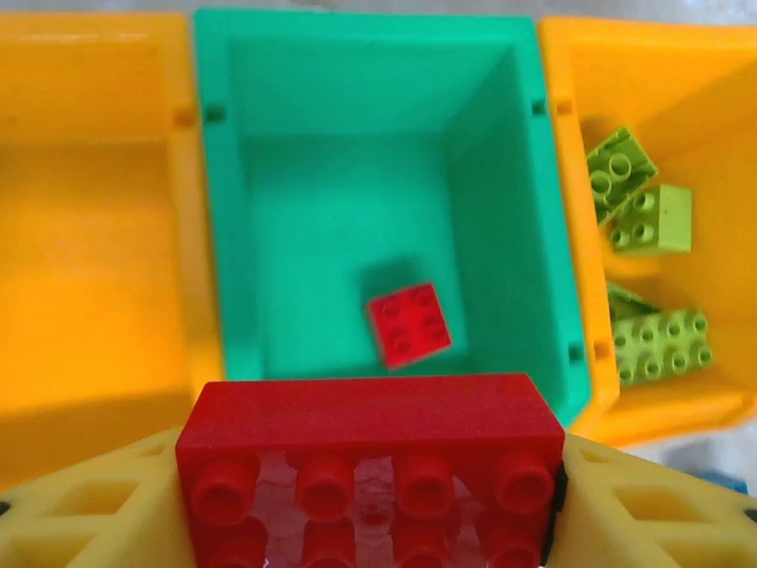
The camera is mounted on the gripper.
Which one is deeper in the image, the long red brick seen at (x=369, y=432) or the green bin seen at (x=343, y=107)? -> green bin
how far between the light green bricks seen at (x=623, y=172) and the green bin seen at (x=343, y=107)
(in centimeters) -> 14.8
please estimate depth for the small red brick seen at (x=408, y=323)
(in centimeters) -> 20.9
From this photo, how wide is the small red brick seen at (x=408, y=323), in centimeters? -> 3.2
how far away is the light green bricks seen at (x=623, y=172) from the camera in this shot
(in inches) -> 9.3
